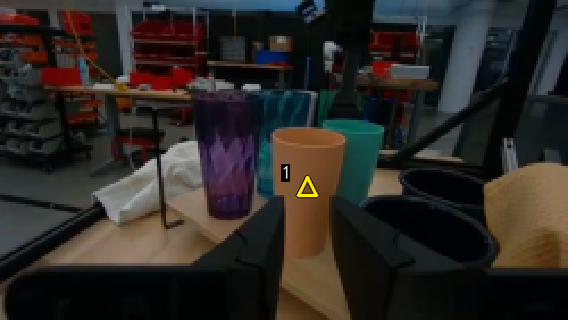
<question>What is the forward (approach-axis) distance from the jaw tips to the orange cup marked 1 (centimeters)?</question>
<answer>Looks like 15.8 centimeters.</answer>
